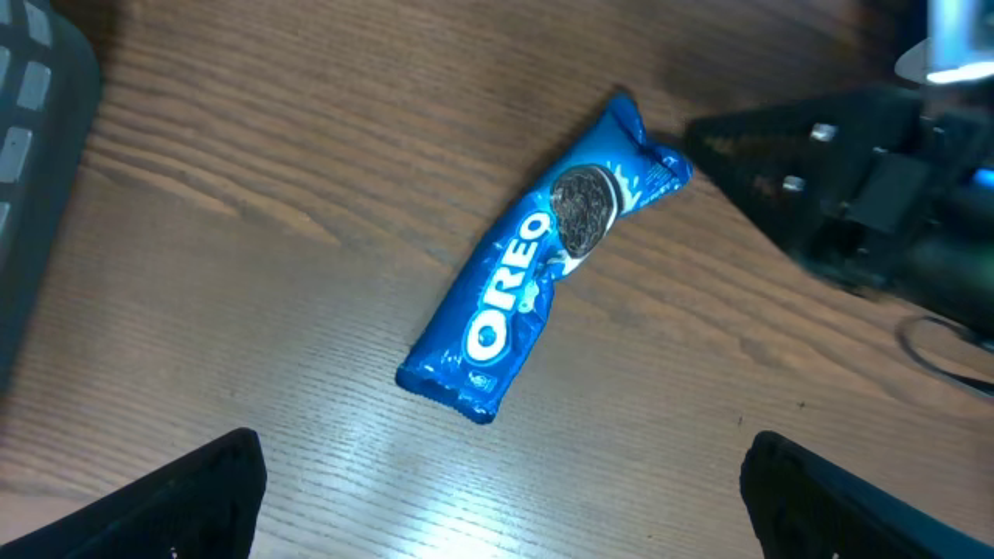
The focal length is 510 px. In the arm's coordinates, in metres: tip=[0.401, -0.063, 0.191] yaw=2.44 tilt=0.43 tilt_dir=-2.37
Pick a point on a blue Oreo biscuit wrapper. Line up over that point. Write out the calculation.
Blue Oreo biscuit wrapper: at (618, 171)
Spot straight below the gripper: (484, 333)
Error right in the image ~ 0.068 m
Error up in the image ~ 0.087 m
Image right, in the arm's axes = (cos(yaw), sin(yaw)) = (cos(2.44), sin(2.44)) = (-0.764, 0.645)
Image up, in the arm's axes = (-sin(yaw), cos(yaw)) = (-0.645, -0.764)
Move = error right * image right + error up * image up = 0.068 * (-0.764, 0.645) + 0.087 * (-0.645, -0.764) = (-0.108, -0.023) m
Target = tip + move = (0.401, -0.063) + (-0.108, -0.023) = (0.293, -0.086) m
Distance to move = sqrt((-0.108)**2 + (-0.023)**2) = 0.110 m
Lined up to begin with (within 0.02 m)? 0.110 >= 0.02, so no
